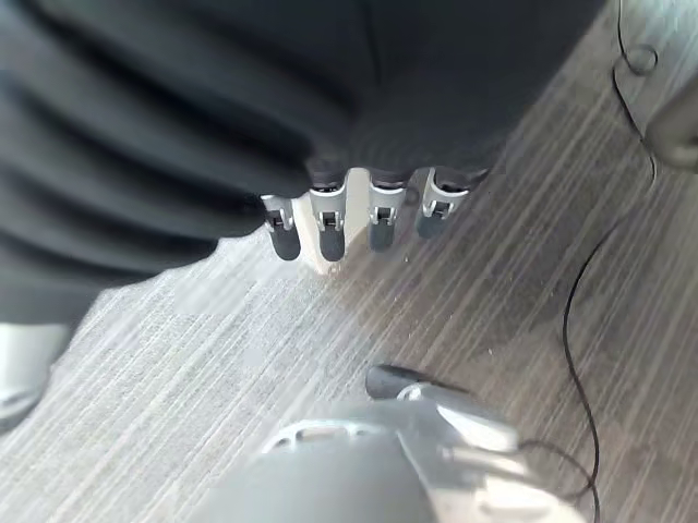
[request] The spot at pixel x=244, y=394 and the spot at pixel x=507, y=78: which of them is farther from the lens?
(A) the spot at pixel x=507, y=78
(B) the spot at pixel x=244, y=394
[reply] B
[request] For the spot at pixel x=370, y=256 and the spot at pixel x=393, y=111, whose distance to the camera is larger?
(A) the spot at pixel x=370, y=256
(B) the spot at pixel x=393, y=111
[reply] A
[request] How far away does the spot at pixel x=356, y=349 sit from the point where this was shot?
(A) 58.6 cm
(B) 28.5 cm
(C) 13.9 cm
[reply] A
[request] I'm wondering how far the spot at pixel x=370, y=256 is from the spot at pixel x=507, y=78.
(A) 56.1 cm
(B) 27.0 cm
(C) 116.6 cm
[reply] A
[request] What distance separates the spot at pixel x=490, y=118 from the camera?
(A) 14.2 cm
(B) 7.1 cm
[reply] B
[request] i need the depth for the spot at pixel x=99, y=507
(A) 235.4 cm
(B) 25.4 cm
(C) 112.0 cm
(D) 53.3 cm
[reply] D
